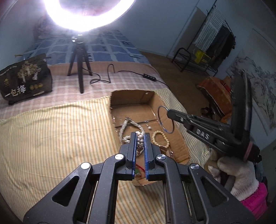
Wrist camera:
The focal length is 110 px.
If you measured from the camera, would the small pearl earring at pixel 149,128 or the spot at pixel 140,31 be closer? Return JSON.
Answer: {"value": "small pearl earring at pixel 149,128"}
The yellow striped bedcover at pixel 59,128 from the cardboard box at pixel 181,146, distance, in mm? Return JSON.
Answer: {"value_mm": 356}
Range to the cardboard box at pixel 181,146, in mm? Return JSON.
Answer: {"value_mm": 295}
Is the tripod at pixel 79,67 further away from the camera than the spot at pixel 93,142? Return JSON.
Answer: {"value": true}
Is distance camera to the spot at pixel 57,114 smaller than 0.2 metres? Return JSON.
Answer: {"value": false}
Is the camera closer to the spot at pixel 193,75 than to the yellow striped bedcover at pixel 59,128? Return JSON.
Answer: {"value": false}
